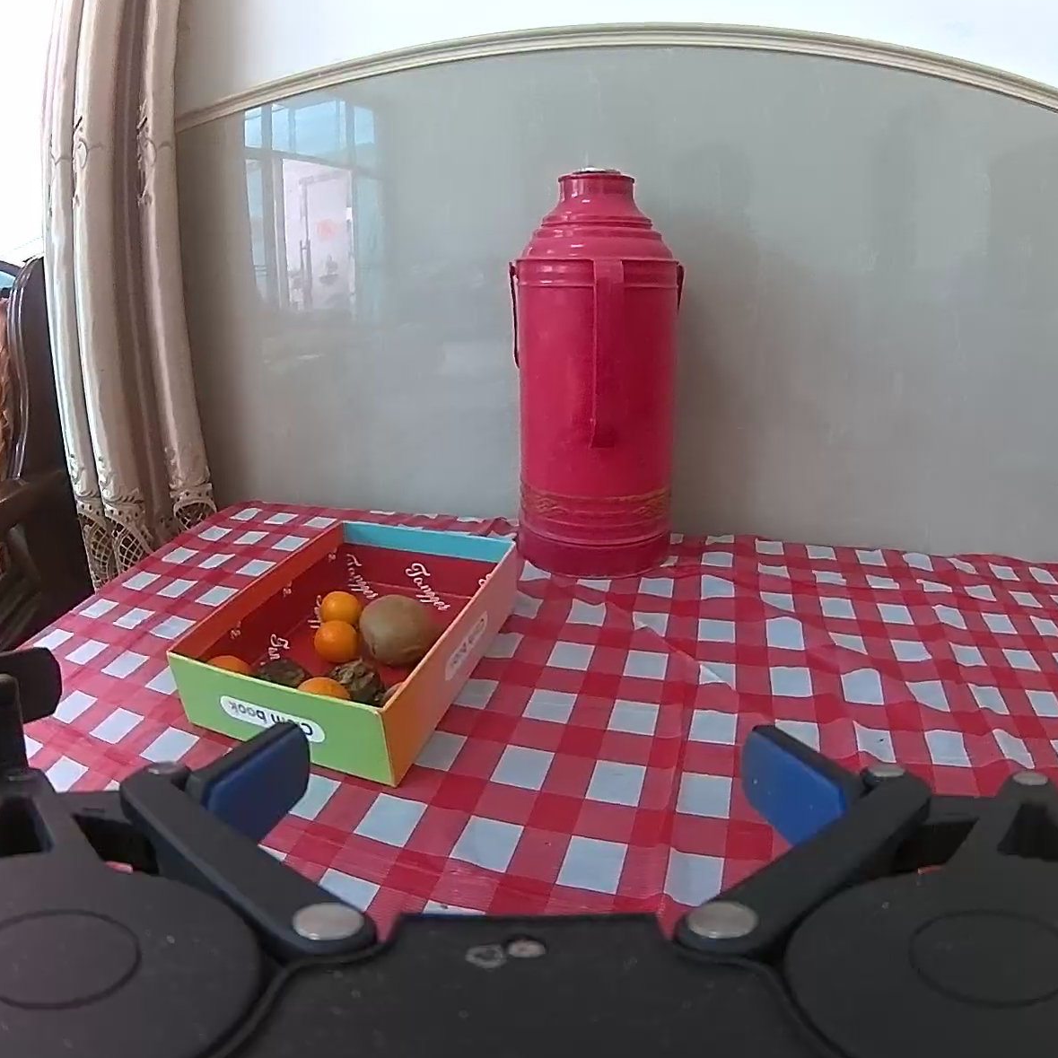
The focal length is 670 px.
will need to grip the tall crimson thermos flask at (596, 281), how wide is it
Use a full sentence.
The width of the tall crimson thermos flask at (596, 281) is 138 mm.
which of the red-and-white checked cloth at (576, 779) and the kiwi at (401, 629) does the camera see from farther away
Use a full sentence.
Between the kiwi at (401, 629) and the red-and-white checked cloth at (576, 779), the one that lies farther from the camera is the kiwi.
